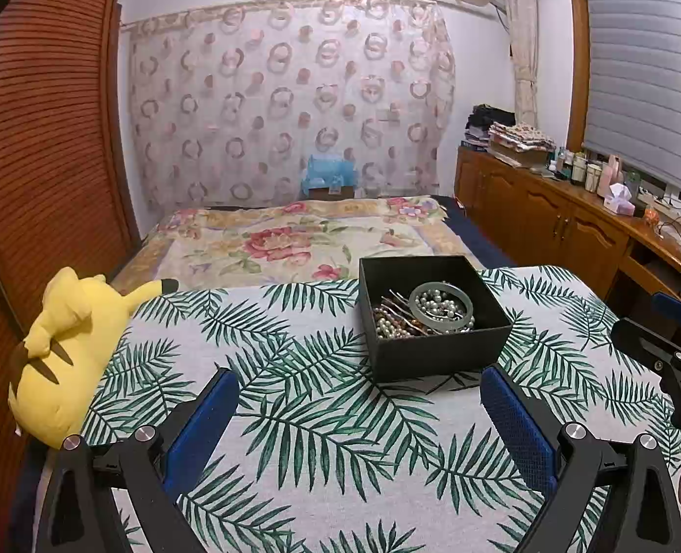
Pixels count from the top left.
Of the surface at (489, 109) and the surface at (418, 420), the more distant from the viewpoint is the surface at (489, 109).
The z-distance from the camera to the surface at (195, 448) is 0.072 m.
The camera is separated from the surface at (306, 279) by 0.908 m.
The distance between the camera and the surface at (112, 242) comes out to 0.953 m.
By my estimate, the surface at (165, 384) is 0.253 m from the camera.
